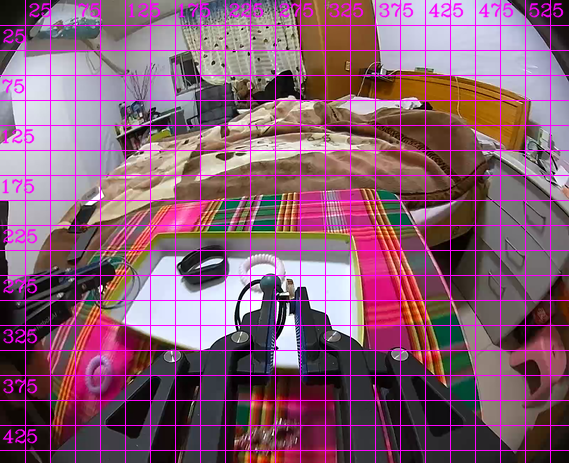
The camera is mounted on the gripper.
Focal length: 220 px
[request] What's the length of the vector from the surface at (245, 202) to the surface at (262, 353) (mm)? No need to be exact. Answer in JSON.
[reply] {"answer_mm": 345}
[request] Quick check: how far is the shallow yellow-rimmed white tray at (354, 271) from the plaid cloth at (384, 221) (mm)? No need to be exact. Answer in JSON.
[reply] {"answer_mm": 136}
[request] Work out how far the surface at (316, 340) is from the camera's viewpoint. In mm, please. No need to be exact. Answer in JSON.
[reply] {"answer_mm": 70}
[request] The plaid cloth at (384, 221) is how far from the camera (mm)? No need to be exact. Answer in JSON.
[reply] {"answer_mm": 306}
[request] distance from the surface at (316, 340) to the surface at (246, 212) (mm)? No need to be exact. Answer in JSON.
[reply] {"answer_mm": 316}
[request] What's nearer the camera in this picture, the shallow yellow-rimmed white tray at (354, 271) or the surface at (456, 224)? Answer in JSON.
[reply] {"answer": "shallow yellow-rimmed white tray at (354, 271)"}
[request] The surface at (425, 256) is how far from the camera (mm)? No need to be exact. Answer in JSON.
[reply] {"answer_mm": 239}
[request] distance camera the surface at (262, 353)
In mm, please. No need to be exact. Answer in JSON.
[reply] {"answer_mm": 66}
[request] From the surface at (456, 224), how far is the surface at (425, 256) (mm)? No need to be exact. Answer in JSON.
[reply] {"answer_mm": 515}
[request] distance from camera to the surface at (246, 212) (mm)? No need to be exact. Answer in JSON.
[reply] {"answer_mm": 366}
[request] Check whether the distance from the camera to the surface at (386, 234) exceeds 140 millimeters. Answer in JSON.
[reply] {"answer": true}
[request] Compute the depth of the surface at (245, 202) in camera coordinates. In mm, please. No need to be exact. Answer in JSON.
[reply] {"answer_mm": 390}
